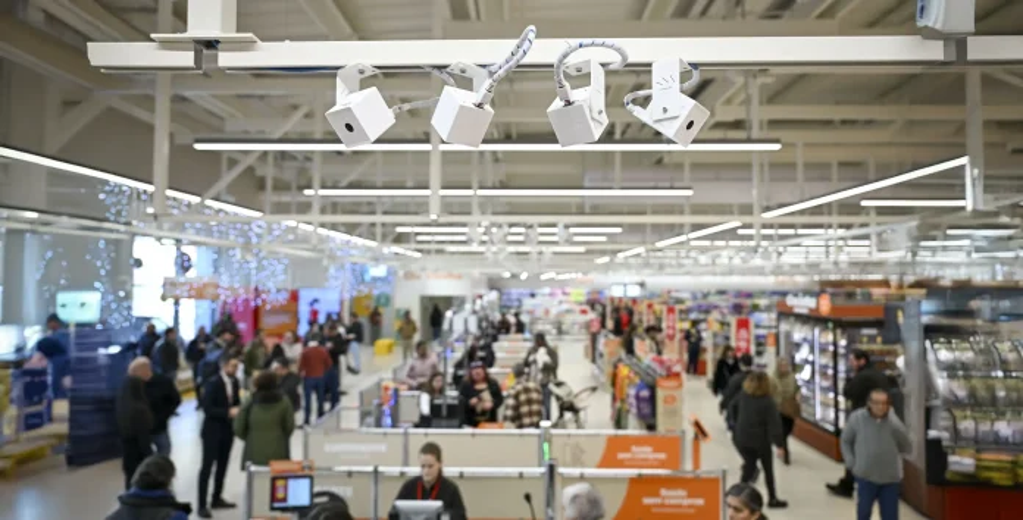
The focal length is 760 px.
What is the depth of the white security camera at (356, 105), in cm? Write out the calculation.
Edge pixels: (341, 68), (370, 143)
True size ≈ 27.3 cm
Apparent size = √((370 − 341)² + (143 − 68)²) = 80 px
Depth = focal length × true size ÷ apparent size = 760 × 27.3 ÷ 80 = 259.4 cm
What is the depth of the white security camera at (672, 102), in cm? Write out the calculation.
Edge pixels: (625, 96), (691, 142)
True size ≈ 26.7 cm
Apparent size = √((691 − 625)² + (142 − 96)²) = 80 px
Depth = focal length × true size ÷ apparent size = 760 × 26.7 ÷ 80 = 253.7 cm
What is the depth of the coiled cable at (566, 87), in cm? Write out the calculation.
Edge pixels: (558, 96), (625, 49)
True size ≈ 24.9 cm
Apparent size = √((625 − 558)² + (96 − 49)²) = 82 px
Depth = focal length × true size ÷ apparent size = 760 × 24.9 ÷ 82 = 230.8 cm
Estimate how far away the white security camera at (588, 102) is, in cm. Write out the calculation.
Edge pixels: (598, 39), (565, 146)
True size ≈ 36.5 cm
Apparent size = √((598 − 565)² + (146 − 39)²) = 112 px
Depth = focal length × true size ÷ apparent size = 760 × 36.5 ÷ 112 = 247.7 cm
